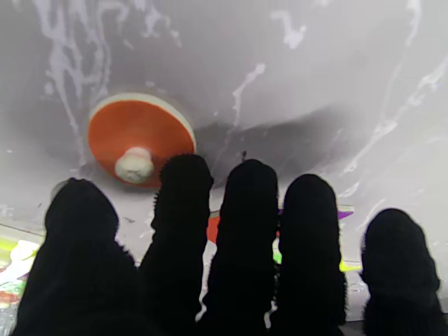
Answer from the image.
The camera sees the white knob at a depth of 11.1 cm.
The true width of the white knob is 1.5 cm.
